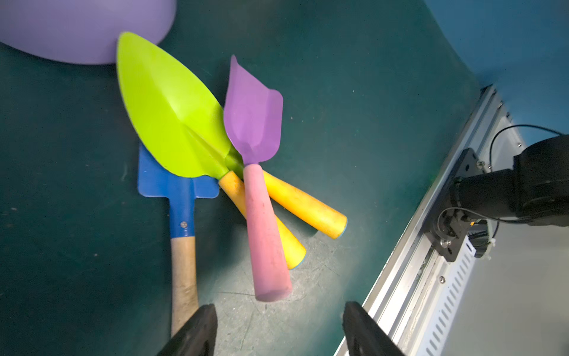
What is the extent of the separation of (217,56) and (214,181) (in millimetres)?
121

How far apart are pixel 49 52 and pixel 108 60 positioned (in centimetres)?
3.0

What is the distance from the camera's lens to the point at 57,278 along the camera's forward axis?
0.14m

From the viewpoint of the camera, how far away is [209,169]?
0.17 m

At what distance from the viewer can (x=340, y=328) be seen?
8.39 inches

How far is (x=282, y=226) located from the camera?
0.18 meters

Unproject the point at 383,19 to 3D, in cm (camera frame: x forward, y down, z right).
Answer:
(31.9, -25.5, 16.4)

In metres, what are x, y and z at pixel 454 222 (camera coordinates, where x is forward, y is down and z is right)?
(0.287, 0.044, 0.251)

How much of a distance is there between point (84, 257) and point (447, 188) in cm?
43.4

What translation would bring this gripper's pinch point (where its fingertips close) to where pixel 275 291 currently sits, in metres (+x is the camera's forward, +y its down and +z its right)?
(0.024, 0.007, -0.003)

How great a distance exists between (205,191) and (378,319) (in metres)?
0.24

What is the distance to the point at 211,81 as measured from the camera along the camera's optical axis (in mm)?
195

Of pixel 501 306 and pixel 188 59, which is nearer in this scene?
pixel 188 59

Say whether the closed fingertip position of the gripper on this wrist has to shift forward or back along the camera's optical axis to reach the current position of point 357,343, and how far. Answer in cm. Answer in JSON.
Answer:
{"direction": "back", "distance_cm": 1.9}

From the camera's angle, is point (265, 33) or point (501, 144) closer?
point (265, 33)

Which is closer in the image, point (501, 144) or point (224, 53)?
point (224, 53)

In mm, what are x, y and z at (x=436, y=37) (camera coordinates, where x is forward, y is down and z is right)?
(378, -270, 296)

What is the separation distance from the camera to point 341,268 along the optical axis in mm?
224

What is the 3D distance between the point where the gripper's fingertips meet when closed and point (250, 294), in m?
0.10

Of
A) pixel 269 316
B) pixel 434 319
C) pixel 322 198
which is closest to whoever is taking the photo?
pixel 269 316

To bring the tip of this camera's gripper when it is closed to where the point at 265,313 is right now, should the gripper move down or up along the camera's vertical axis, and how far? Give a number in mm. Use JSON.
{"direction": "down", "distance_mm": 57}

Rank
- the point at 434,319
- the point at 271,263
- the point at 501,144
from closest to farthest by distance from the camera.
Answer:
the point at 271,263, the point at 434,319, the point at 501,144

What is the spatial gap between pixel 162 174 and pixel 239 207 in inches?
2.63

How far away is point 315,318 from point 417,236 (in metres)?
0.18

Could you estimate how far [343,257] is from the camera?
0.23m

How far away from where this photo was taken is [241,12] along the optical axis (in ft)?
0.72

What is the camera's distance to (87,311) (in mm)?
138
